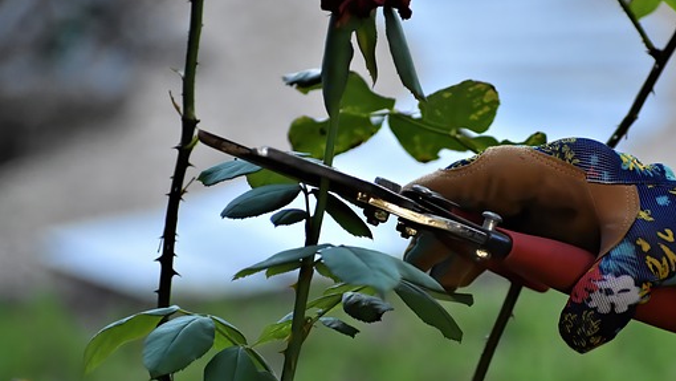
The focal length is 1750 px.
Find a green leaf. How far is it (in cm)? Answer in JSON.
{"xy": [336, 63], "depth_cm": 62.4}
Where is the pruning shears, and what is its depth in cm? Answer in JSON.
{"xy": [468, 234], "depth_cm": 66.6}
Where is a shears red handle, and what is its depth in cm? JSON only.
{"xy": [577, 260], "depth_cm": 68.4}
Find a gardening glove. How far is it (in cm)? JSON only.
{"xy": [627, 230], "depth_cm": 68.1}
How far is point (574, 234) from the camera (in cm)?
71.9
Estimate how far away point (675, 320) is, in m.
0.702
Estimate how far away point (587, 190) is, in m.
0.696
